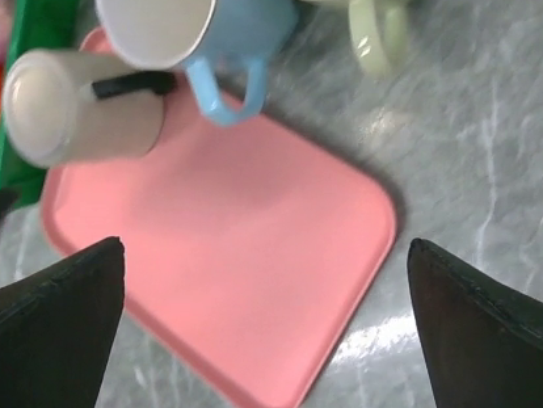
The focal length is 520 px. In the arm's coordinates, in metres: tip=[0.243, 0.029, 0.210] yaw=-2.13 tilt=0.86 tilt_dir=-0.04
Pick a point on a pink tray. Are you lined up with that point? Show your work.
Pink tray: at (257, 239)
Where the gripper would land if it went straight down: (441, 172)
Offset right in the image ~ -0.133 m
Offset up in the image ~ -0.059 m
Image right, in the arm's axes = (cos(yaw), sin(yaw)) = (cos(-2.13), sin(-2.13)) = (-0.531, -0.848)
Image up, in the arm's axes = (-sin(yaw), cos(yaw)) = (0.848, -0.531)
Move = offset right * image right + offset up * image up = -0.133 * (-0.531, -0.848) + (-0.059) * (0.848, -0.531) = (0.021, 0.144) m
Goal = tip + move = (0.243, 0.029) + (0.021, 0.144) = (0.264, 0.173) m
Distance to move = sqrt(0.021**2 + 0.144**2) = 0.146 m
Lined up (within 0.02 m)? 0.146 >= 0.02, so no
